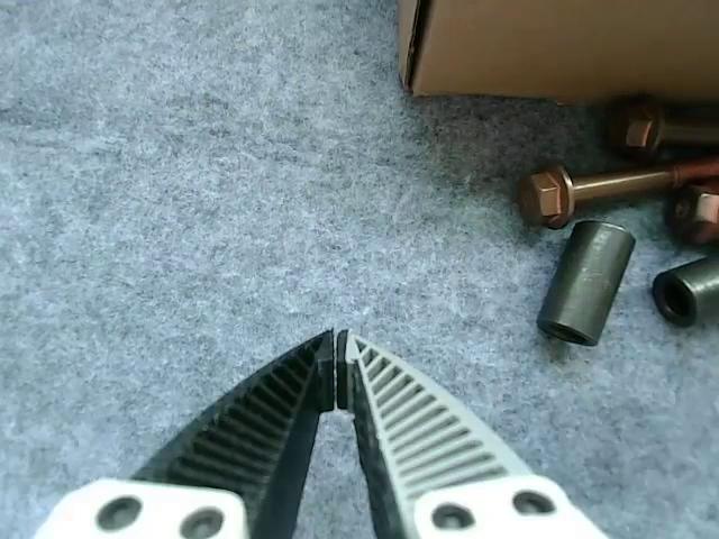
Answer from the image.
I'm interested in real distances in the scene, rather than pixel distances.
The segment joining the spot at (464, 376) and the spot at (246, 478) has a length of 7.9 cm.
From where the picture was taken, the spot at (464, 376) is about 14.5 cm away.
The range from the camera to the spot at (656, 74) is 14.8 cm.
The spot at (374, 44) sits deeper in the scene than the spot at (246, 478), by 8.2 cm.
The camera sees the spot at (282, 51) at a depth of 16.3 cm.
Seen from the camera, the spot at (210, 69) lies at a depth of 16.1 cm.
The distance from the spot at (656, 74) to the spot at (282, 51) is 11.2 cm.
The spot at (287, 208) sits 15.3 cm from the camera.
